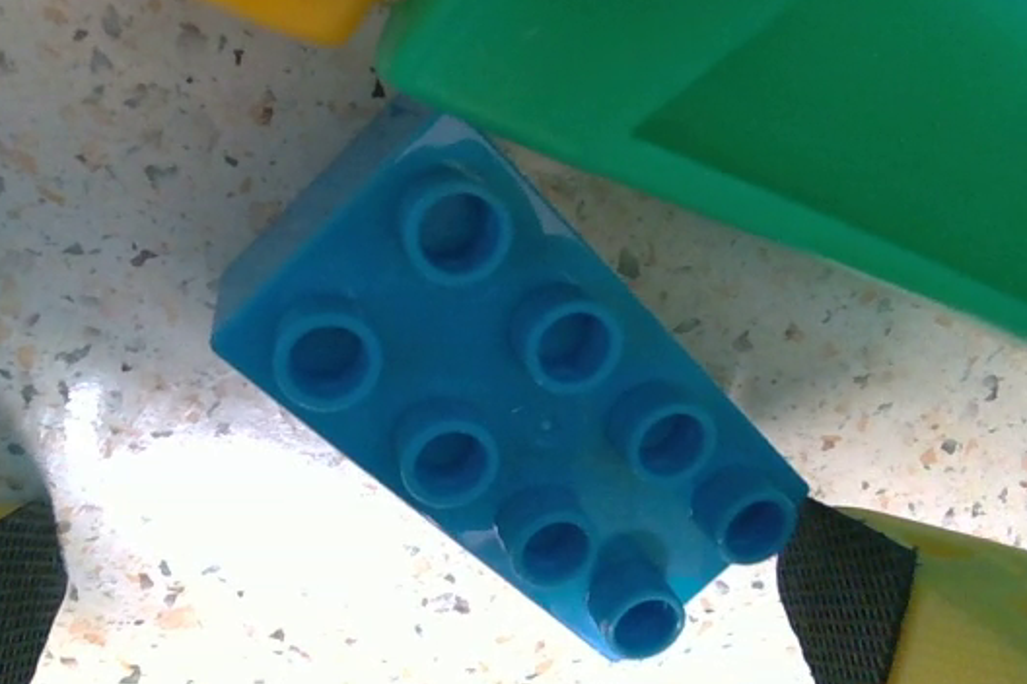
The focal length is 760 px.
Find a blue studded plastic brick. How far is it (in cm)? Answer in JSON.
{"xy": [421, 309], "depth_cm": 6.9}
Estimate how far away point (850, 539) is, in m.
0.079
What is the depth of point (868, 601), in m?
0.076
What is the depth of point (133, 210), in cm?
8.2
